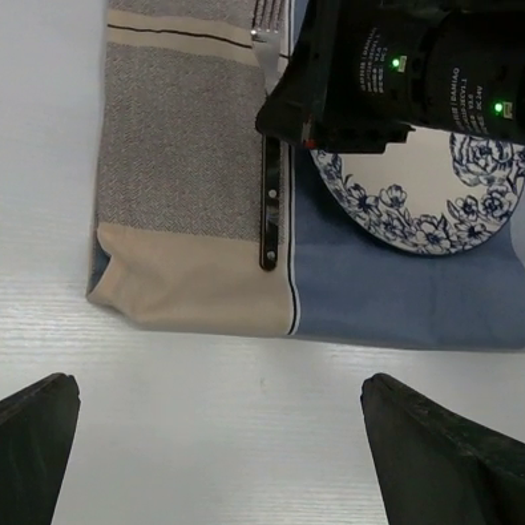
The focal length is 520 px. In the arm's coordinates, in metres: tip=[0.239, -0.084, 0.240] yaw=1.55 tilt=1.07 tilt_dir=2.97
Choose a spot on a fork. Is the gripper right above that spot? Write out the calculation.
Fork: pixel (267, 20)
Spot straight below the gripper: (148, 401)
Offset right in the image ≈ 0.087 m
Offset up in the image ≈ 0.306 m
Image right, in the arm's axes = (cos(yaw), sin(yaw)) = (cos(1.55), sin(1.55)) = (0.021, 1.000)
Image up, in the arm's axes = (-sin(yaw), cos(yaw)) = (-1.000, 0.021)
Move = offset right × image right + offset up × image up = 0.087 × (0.021, 1.000) + 0.306 × (-1.000, 0.021) = (-0.304, 0.093) m
Target = tip + move = (0.239, -0.084) + (-0.304, 0.093) = (-0.065, 0.009) m
Distance to move = √((-0.304)² + 0.093²) = 0.318 m
Lined up (within 0.02 m)? 0.318 ≥ 0.02, so no
